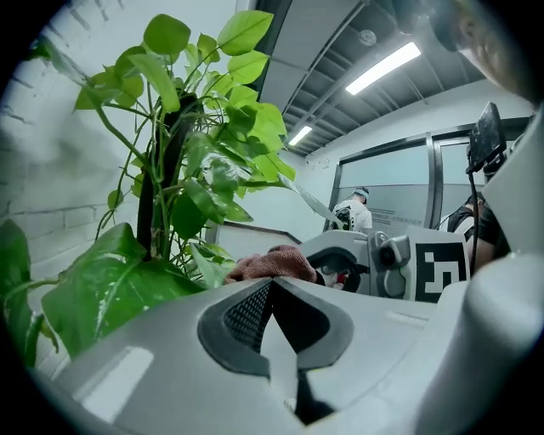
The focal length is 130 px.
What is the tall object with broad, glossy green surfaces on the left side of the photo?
It is a leafy green plant.

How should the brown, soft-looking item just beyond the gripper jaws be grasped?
The jaws should close gently on a raised fold of the material and then lift it slowly.

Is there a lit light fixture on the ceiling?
Yes, there are lit, elongated light fixtures on the ceiling.

Estimate the distance that separates the cloth seen at column 269, row 264 and the spot at column 390, row 211. Give it in m. Roughly is fine.
2.4 m.

